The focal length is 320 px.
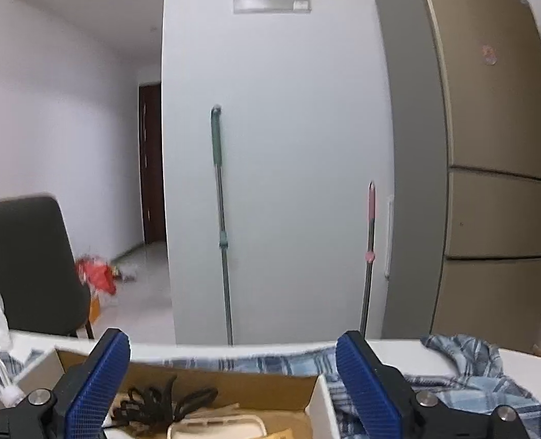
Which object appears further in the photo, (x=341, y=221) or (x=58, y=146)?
(x=58, y=146)

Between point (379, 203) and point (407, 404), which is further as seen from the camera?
point (379, 203)

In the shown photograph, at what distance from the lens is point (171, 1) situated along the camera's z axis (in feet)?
3.722

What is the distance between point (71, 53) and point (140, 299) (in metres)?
2.322

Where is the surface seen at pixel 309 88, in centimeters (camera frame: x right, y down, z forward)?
(17.0, -53.0, 119.9)

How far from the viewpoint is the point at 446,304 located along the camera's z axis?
2.652ft

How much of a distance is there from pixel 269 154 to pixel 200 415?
3.639 feet

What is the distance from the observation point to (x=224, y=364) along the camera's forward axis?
0.979ft

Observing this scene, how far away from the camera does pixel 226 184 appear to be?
1.255 metres

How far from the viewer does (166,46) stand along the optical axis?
3.848 feet

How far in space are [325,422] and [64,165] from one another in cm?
279.9

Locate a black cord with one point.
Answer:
(160, 400)

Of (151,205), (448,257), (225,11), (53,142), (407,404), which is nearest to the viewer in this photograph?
(407,404)

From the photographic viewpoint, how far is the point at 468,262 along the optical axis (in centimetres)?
78.3

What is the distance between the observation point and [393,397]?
0.074 m

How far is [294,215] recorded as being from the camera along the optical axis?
1267mm

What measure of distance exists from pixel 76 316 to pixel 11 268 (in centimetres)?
30.6

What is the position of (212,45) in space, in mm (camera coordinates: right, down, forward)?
(-222, -742, 1176)
